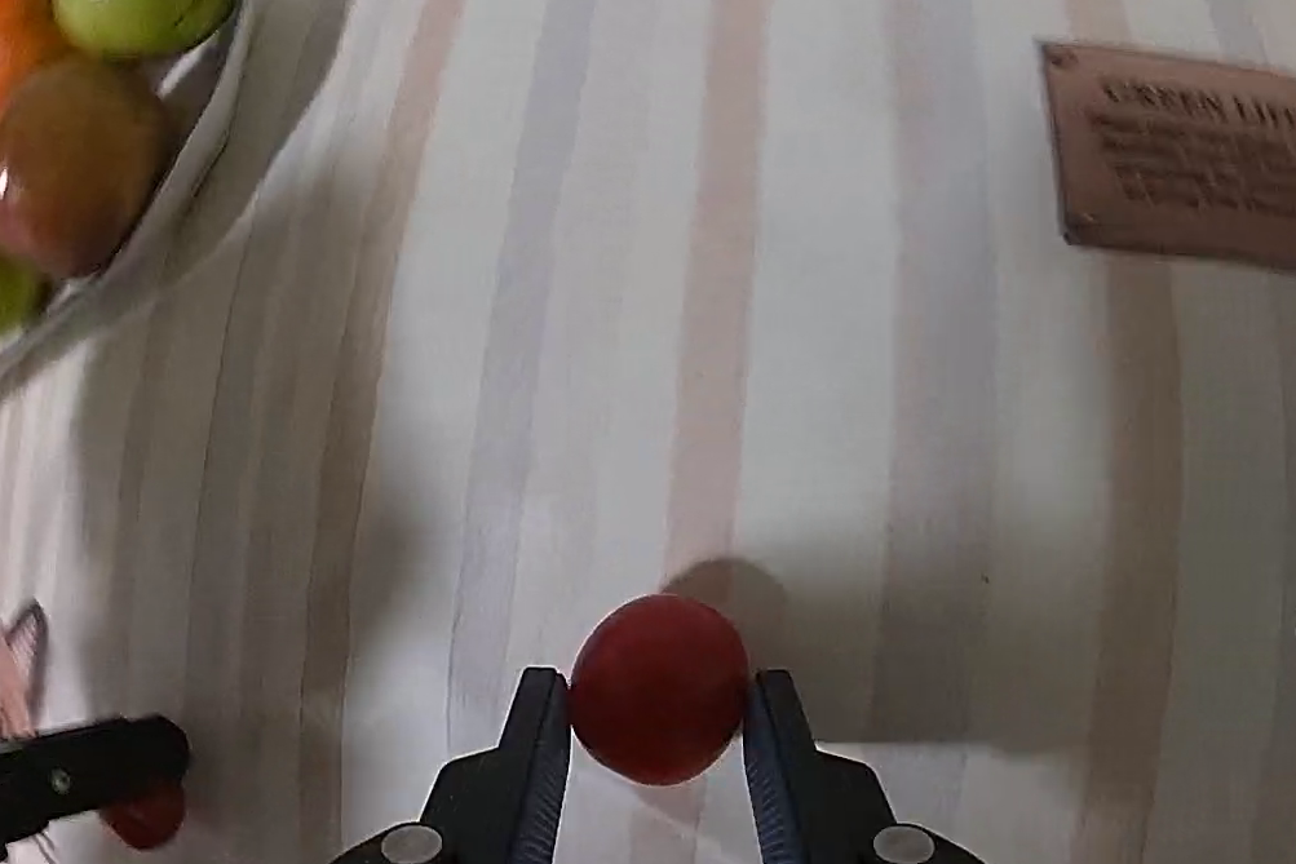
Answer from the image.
**Report the depth value at the small card. No need to be exact.**
approximately 12 cm

**How wide is the fruit at <662, 676>, for grasping purposes? No need to be exact.**
approximately 3 cm

**How far away from the viewer does the fruit at <662, 676> sit? No need to be exact.**
approximately 12 cm

**Measure the straight-line distance from the small card at <1179, 158> to the fruit at <662, 676>. No need to be exact.**
approximately 14 cm

